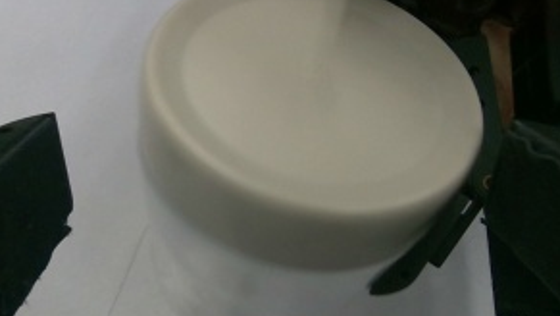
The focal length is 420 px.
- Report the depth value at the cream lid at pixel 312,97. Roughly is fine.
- 0.11 meters
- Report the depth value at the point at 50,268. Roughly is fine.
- 0.21 meters
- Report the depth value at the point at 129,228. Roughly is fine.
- 0.23 meters
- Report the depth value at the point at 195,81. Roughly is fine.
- 0.11 meters
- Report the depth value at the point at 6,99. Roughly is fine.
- 0.27 meters
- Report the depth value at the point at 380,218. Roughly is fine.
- 0.10 meters
